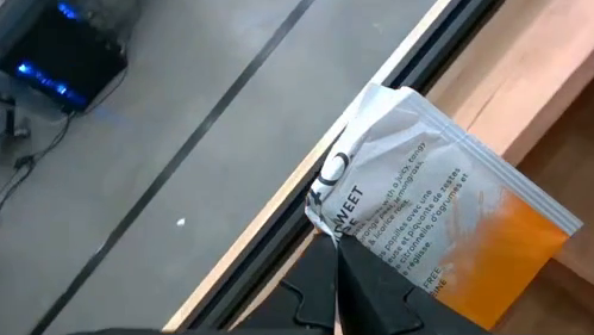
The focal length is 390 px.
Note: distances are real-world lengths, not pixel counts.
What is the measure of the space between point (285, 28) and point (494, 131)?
167.3 centimetres

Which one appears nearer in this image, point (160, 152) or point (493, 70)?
point (493, 70)

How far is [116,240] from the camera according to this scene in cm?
182.2

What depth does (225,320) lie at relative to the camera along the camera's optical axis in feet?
0.834

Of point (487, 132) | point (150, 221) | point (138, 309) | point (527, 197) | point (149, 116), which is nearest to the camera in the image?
point (527, 197)

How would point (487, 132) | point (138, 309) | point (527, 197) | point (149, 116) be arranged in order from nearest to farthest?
point (527, 197) → point (487, 132) → point (138, 309) → point (149, 116)

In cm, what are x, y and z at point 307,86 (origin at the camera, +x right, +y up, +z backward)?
(4.3, 31.4, -152.8)

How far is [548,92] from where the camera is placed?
0.210m

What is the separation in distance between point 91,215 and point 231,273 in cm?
205.7

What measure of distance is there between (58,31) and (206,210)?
1.499 m

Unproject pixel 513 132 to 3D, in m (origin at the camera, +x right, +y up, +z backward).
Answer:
(0.120, 0.019, -0.211)

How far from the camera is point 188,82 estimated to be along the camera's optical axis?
201.3 cm

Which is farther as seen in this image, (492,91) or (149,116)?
(149,116)

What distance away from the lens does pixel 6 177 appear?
8.948ft

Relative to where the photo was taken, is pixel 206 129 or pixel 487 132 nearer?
pixel 487 132

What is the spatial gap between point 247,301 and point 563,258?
187mm

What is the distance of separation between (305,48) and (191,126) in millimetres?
651

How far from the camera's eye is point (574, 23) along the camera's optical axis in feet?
0.716

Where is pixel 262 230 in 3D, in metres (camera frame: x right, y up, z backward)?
(-0.023, -0.042, -0.255)

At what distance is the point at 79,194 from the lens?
216.9 centimetres

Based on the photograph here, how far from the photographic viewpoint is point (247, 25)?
6.350ft

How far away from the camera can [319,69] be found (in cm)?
153.3

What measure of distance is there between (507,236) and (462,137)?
0.030 metres
